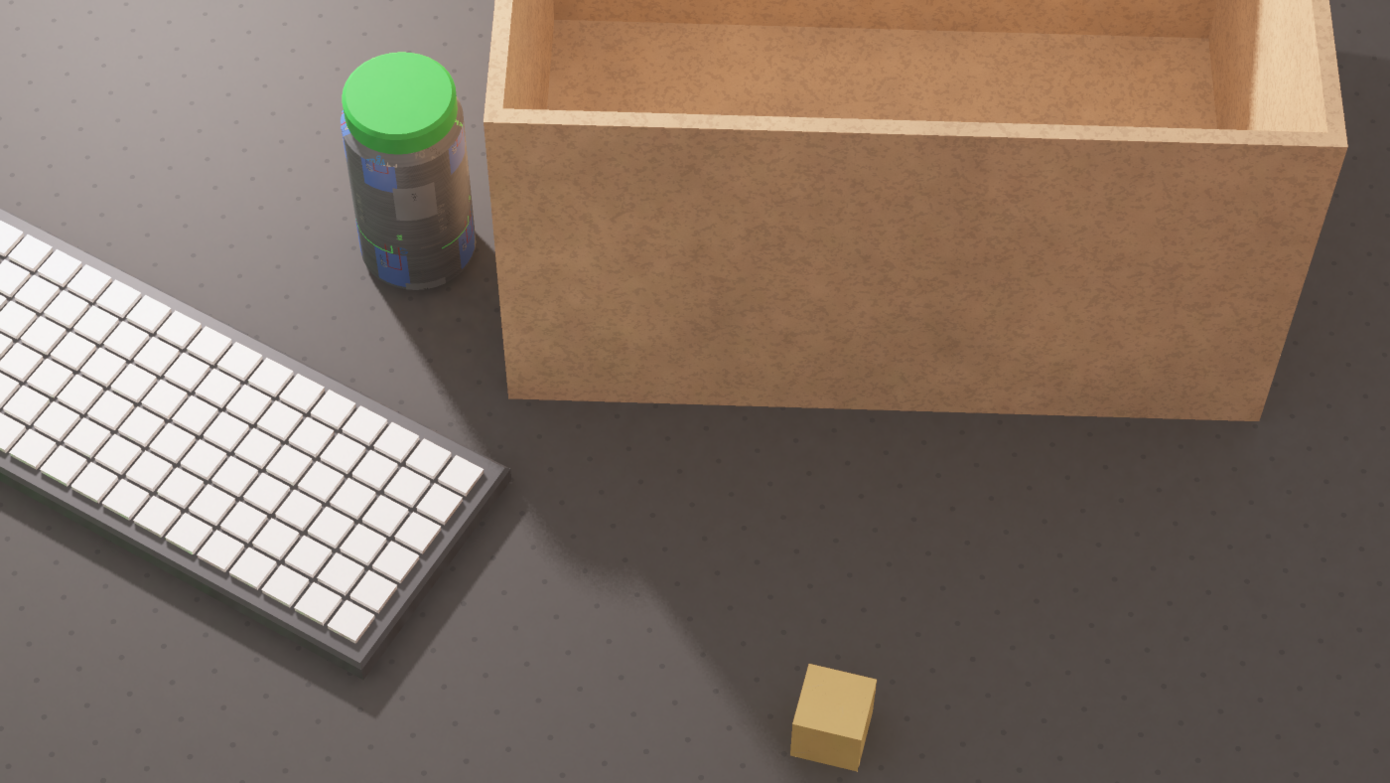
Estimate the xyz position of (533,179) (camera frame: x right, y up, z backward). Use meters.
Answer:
(-0.073, 0.096, -1.242)

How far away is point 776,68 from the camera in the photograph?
151.1 cm

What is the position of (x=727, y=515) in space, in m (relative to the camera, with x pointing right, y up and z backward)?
(0.016, -0.061, -1.354)

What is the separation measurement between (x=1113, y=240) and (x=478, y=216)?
14.30 inches

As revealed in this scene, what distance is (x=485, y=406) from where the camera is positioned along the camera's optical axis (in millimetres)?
1389

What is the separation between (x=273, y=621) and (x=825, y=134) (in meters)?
0.354

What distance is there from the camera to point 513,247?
1.285 metres

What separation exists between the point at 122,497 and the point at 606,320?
0.824 ft

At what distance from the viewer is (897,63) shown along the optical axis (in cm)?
151.3

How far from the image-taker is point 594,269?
1.298 m

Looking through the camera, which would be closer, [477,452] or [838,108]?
[477,452]

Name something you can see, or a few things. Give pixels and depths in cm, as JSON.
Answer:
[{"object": "jar", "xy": [408, 170], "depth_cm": 134.0}]

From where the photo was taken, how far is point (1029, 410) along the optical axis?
1.386 m

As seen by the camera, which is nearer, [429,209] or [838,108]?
[429,209]

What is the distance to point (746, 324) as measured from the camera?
1.331m

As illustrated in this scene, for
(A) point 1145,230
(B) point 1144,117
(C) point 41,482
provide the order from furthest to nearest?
1. (B) point 1144,117
2. (C) point 41,482
3. (A) point 1145,230

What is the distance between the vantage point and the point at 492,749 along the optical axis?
1.283 metres

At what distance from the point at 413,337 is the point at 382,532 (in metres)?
0.126
